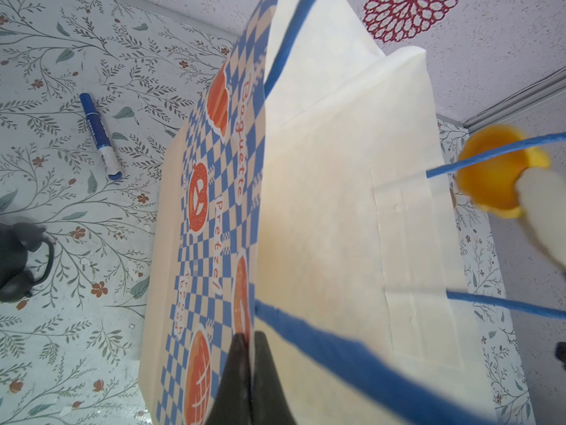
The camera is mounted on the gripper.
Is the spot at pixel column 426, row 87 nearer to the point the photo was taken from than the spot at pixel column 133, row 111? yes
Is the spot at pixel column 225, row 388 nearer to the point the photo was taken from than the spot at pixel column 219, row 159? yes
Is the spot at pixel column 446, row 85 nearer to the point the photo was taken from than the spot at pixel column 23, row 98? no
what's the real distance the spot at pixel column 426, row 87 to the spot at pixel column 225, row 388
Tell me briefly. approx 9.5 in
dist the spot at pixel column 133, row 111 to the spot at pixel column 23, row 98? Tell me briefly. Estimated: 5.5 in.
For this image, is the spot at pixel column 394, row 201 less than 5 in away from the camera? no
